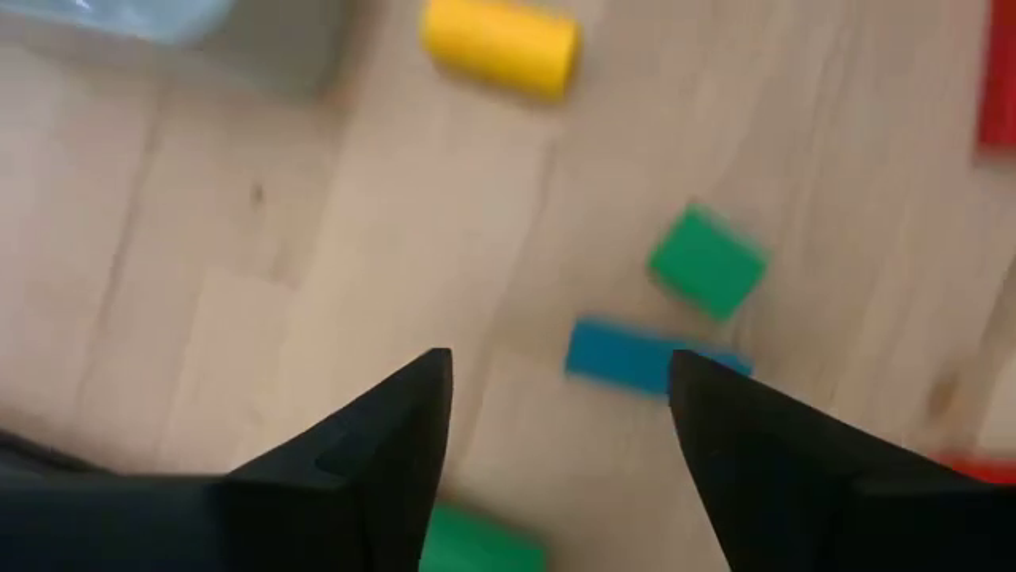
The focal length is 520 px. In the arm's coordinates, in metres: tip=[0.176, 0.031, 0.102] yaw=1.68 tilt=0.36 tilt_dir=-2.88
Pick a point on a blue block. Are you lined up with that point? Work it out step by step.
Blue block: at (619, 355)
Spot straight below the gripper: (551, 337)
Gap right in the picture ≈ 0.028 m
Gap up in the picture ≈ -0.006 m
Picture right, in the arm's axes = (cos(yaw), sin(yaw)) = (cos(1.68), sin(1.68)) = (-0.109, 0.994)
Picture up, in the arm's axes = (-sin(yaw), cos(yaw)) = (-0.994, -0.109)
Move = gap right × picture right + gap up × picture up = 0.028 × (-0.109, 0.994) + (-0.006) × (-0.994, -0.109) = (0.003, 0.028) m
Goal = tip + move = (0.176, 0.031) + (0.003, 0.028) = (0.179, 0.059) m
Distance to move = √(0.003² + 0.028²) = 0.028 m
Lined up (within 0.02 m)? 0.028 ≥ 0.02, so no
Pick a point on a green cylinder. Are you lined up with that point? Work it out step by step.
Green cylinder: at (470, 545)
Spot straight below the gripper: (551, 337)
Gap right in the picture ≈ -0.033 m
Gap up in the picture ≈ -0.085 m
Picture right, in the arm's axes = (cos(yaw), sin(yaw)) = (cos(1.68), sin(1.68)) = (-0.109, 0.994)
Picture up, in the arm's axes = (-sin(yaw), cos(yaw)) = (-0.994, -0.109)
Move = gap right × picture right + gap up × picture up = -0.033 × (-0.109, 0.994) + (-0.085) × (-0.994, -0.109) = (0.088, -0.024) m
Goal = tip + move = (0.176, 0.031) + (0.088, -0.024) = (0.264, 0.007) m
Distance to move = √(0.088² + (-0.024)²) = 0.091 m
Lined up (within 0.02 m)? 0.091 ≥ 0.02, so no
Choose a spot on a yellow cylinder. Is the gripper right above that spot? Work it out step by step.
Yellow cylinder: at (510, 42)
Spot straight below the gripper: (551, 337)
Gap right in the picture ≈ -0.016 m
Gap up in the picture ≈ 0.115 m
Picture right, in the arm's axes = (cos(yaw), sin(yaw)) = (cos(1.68), sin(1.68)) = (-0.109, 0.994)
Picture up, in the arm's axes = (-sin(yaw), cos(yaw)) = (-0.994, -0.109)
Move = gap right × picture right + gap up × picture up = -0.016 × (-0.109, 0.994) + 0.115 × (-0.994, -0.109) = (-0.113, -0.028) m
Goal = tip + move = (0.176, 0.031) + (-0.113, -0.028) = (0.063, 0.003) m
Distance to move = √((-0.113)² + (-0.028)²) = 0.116 m
Lined up (within 0.02 m)? 0.116 ≥ 0.02, so no
